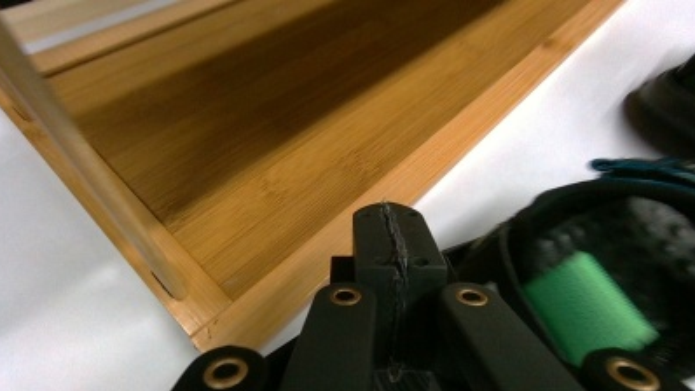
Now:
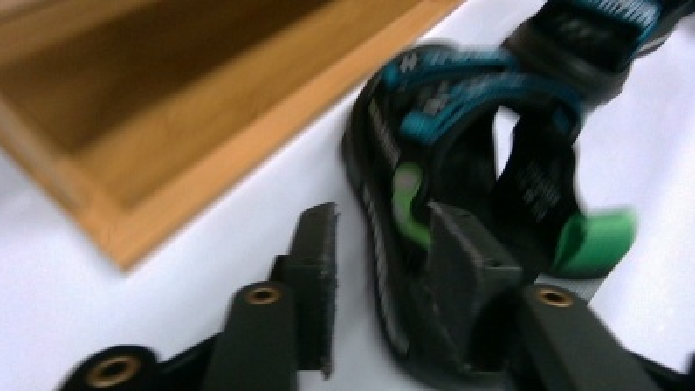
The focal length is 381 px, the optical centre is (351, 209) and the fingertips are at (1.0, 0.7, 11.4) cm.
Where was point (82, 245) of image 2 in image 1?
[178, 343]
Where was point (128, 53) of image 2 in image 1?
[221, 100]
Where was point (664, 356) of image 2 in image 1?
out of view
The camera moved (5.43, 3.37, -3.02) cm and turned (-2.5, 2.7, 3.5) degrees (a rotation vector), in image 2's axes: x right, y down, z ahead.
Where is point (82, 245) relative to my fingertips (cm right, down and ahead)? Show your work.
Same point in image 1: (178, 343)
Lens distortion: small
With the camera's turn undone = (178, 343) rotated by (2.5, -2.7, -3.5) degrees = (167, 338)
Disparity in y = 338 - 245 = 93 px
Pixels from centre = 338 - 209 = 129 px
Depth = (focal length × move down - pixels from centre × move ahead) / disparity = (381 × 3.37 - 129 × (-3.02)) / 93 = (1283.97 - (-389.58)) / 93 = 1673.55 / 93 = 18.0 cm
Right of the camera = (x - centre x) × depth / focal length = (82 - 351) × 18.0 / 381 = -12.7 cm
Down from the camera = (y - centre y) × depth / focal length = (245 - 209) × 18.0 / 381 = 1.7 cm
From the fingertips = (right, down, depth) - fingertips = (-12.7, 1.7, 18.0) - (1.0, 0.7, 11.4) = (-13.7, 1.0, 6.6) cm
Between the fingers? no
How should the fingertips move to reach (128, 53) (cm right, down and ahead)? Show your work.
Same point in image 1: (221, 100)
Lens distortion: small
With the camera's turn undone = (221, 100) rotated by (2.5, -2.7, -3.5) degrees = (192, 89)
Disparity in x = 192 - 128 = 64 px
Pixels from centre = 192 - 351 = -159 px
Depth = (focal length × move right - pixels from centre × move ahead) / disparity = (381 × 5.43 - (-159) × (-3.02)) / 64 = (2068.83 - 480.18) / 64 = 1588.65 / 64 = 24.8 cm
Right of the camera ≈ -14.7 cm
Down from the camera ≈ -10.3 cm
From the fingertips = (right, down, depth) - fingertips = (-14.7, -10.3, 24.8) - (1.0, 0.7, 11.4) = (-15.7, -11.0, 13.4) cm
Between the fingers? no
